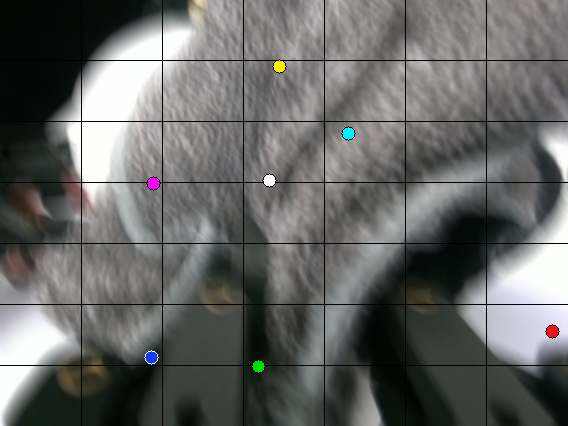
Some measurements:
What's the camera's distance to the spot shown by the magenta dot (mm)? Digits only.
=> 105
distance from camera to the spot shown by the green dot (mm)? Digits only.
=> 78
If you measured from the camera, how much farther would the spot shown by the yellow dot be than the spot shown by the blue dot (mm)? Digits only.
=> 22
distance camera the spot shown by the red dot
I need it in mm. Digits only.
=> 189
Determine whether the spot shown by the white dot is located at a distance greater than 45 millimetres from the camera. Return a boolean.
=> True
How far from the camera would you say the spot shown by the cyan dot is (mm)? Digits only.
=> 76
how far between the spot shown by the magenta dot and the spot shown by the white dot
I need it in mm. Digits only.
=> 38
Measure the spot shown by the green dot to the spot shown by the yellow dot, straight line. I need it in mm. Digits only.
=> 65
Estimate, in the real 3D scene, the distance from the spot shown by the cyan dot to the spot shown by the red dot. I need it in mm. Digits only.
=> 176
